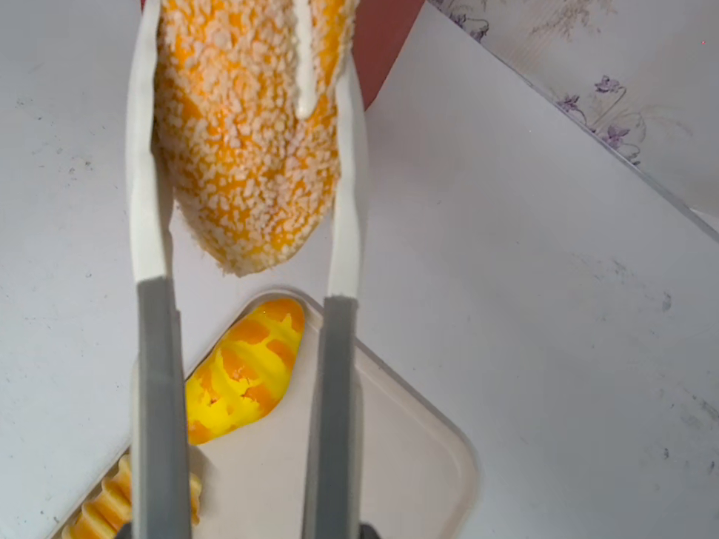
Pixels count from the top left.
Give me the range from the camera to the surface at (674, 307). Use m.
0.556 metres
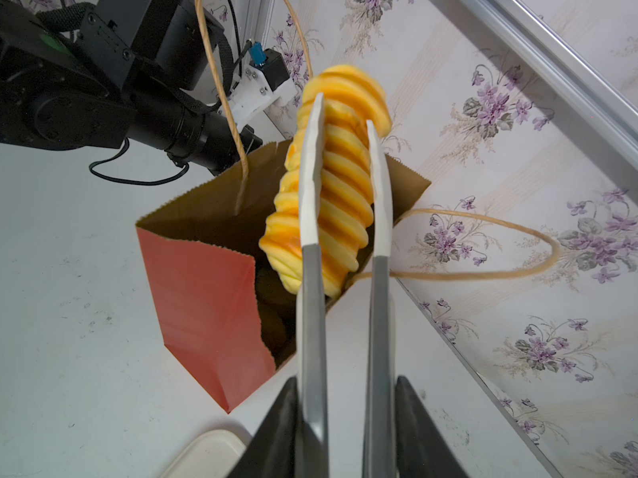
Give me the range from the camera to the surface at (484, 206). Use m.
0.413 metres
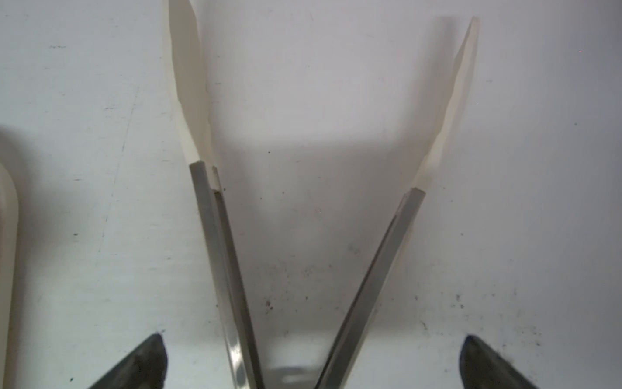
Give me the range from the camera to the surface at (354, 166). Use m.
0.159 metres
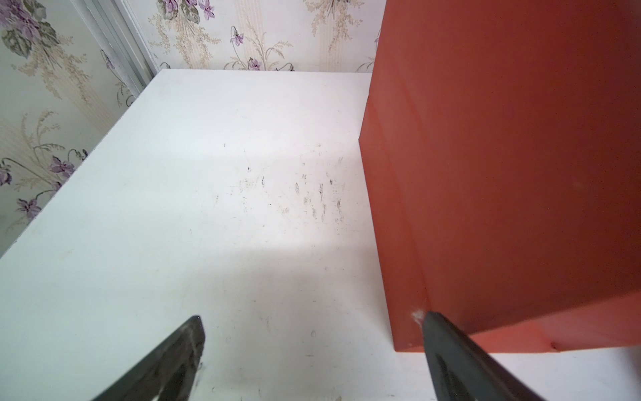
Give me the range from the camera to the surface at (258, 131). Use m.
0.290 metres
